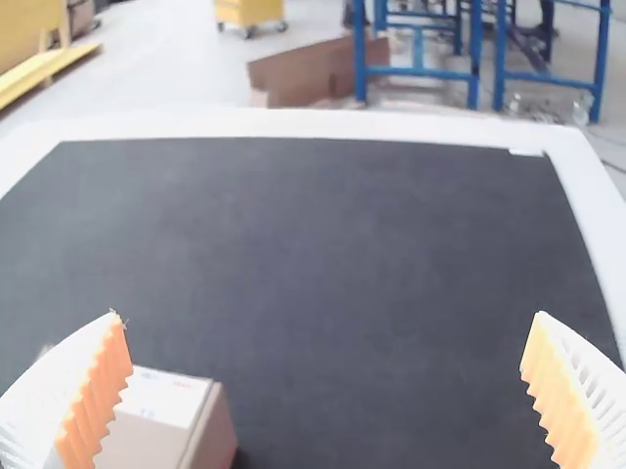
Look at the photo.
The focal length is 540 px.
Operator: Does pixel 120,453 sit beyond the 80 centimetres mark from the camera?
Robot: No
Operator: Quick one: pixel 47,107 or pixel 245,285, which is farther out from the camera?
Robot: Pixel 47,107
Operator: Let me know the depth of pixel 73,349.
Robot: Approximately 11.4 centimetres
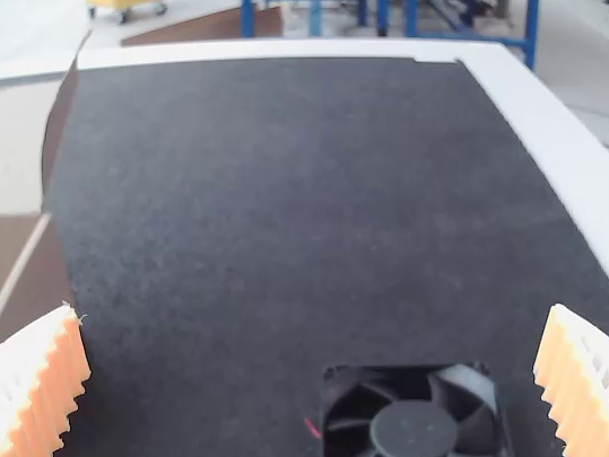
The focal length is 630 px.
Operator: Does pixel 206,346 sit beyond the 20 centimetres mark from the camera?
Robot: Yes
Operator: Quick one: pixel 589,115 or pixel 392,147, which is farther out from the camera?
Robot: Pixel 589,115
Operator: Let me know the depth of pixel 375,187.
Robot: Approximately 56.5 centimetres
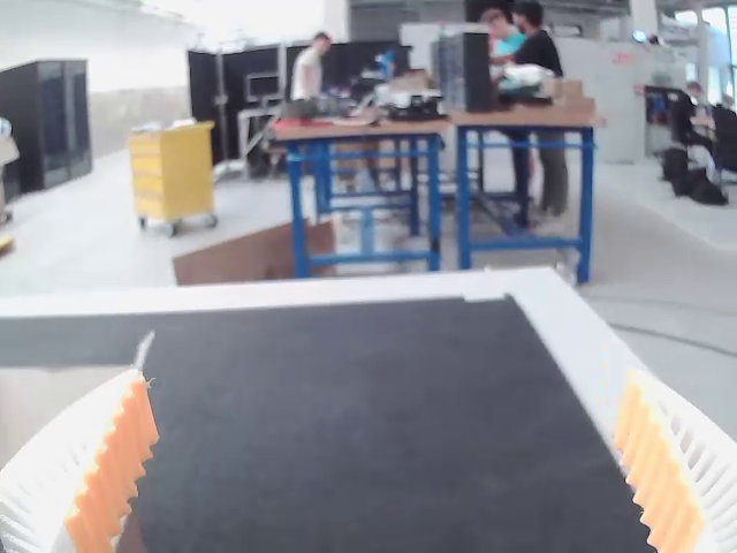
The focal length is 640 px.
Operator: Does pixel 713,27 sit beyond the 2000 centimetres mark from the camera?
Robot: No
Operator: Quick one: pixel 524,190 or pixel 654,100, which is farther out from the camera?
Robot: Pixel 654,100
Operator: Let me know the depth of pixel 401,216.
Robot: Approximately 488.3 centimetres
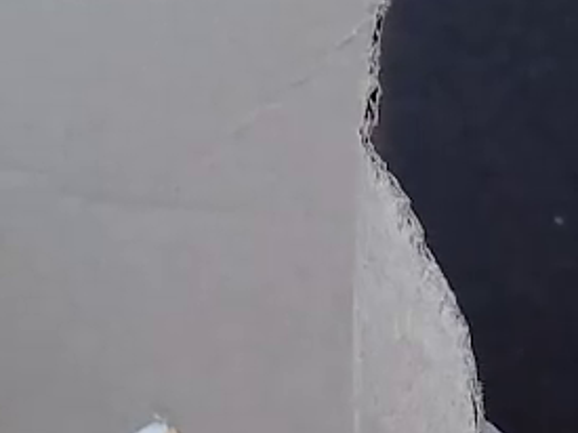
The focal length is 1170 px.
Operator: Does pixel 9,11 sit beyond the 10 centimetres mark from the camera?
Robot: Yes
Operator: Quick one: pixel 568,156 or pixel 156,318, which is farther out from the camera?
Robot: Pixel 568,156
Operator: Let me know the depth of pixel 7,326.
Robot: Approximately 19.7 centimetres
